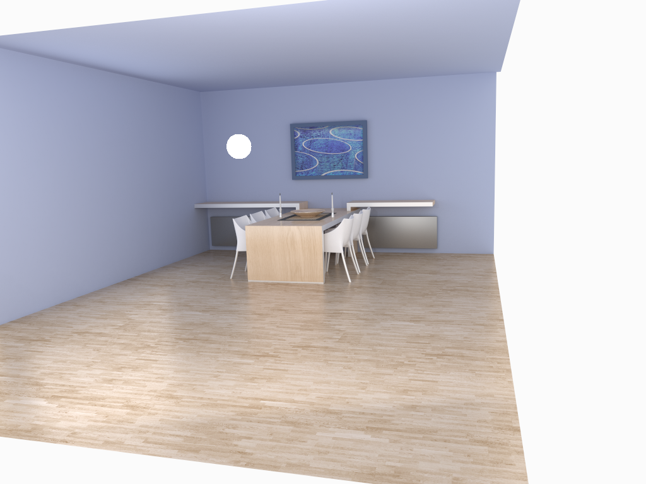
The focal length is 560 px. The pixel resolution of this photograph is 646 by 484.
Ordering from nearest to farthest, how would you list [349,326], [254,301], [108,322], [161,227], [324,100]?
[349,326], [108,322], [254,301], [161,227], [324,100]

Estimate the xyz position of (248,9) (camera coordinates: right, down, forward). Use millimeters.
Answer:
(-579, -1815, 4369)

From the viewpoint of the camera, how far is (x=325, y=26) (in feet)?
16.5

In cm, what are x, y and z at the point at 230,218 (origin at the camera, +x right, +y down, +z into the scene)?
(-158, -39, 955)

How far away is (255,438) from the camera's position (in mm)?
3116

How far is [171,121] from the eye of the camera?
337 inches

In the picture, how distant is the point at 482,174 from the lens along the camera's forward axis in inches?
332

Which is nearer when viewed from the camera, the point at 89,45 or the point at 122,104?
the point at 89,45

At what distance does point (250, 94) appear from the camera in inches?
362

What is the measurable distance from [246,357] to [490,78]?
590 cm

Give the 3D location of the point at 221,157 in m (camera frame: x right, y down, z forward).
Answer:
(-1.72, -1.44, 9.51)

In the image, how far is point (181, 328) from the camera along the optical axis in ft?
17.1

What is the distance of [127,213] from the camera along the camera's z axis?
24.6 ft

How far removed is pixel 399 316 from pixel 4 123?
14.2 feet

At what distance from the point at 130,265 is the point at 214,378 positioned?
4090 millimetres

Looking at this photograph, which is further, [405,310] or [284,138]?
[284,138]

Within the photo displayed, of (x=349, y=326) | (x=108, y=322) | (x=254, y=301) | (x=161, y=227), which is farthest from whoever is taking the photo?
(x=161, y=227)

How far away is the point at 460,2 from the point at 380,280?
11.6ft

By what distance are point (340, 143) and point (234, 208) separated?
2182 mm

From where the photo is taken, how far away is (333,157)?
893 centimetres

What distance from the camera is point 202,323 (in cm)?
536

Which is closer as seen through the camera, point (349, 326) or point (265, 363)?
point (265, 363)

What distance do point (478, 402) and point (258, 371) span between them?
1565mm
